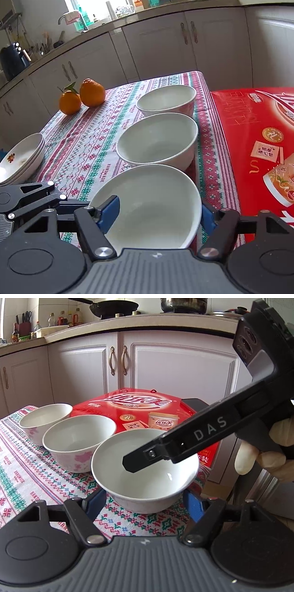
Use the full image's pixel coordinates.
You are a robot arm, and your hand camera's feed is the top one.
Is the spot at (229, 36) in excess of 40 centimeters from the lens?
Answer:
Yes
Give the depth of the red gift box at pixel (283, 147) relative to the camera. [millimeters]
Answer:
223 millimeters from the camera.
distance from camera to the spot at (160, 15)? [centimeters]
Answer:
Roughly 83.7 centimeters.
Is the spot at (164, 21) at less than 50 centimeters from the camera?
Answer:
No
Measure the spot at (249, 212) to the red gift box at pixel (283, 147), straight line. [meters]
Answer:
roughly 0.132 meters
